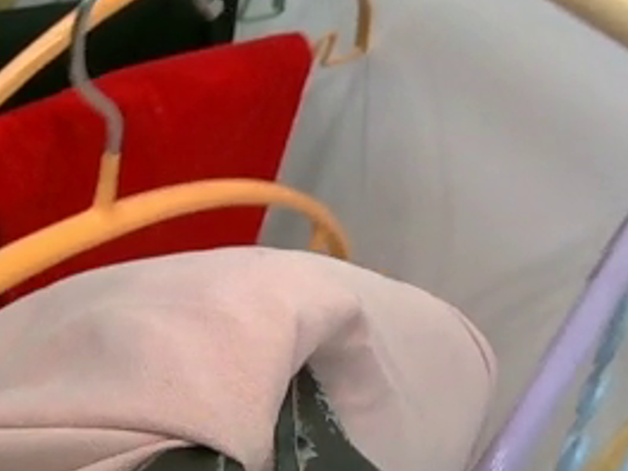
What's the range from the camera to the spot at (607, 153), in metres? 0.621 m
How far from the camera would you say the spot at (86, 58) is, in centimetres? 56.2 cm
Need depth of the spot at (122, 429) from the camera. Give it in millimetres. 104 mm
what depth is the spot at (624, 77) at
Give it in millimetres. 604 mm
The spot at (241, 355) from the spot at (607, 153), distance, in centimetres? 55.1 cm
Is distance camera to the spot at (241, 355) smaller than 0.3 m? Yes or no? yes
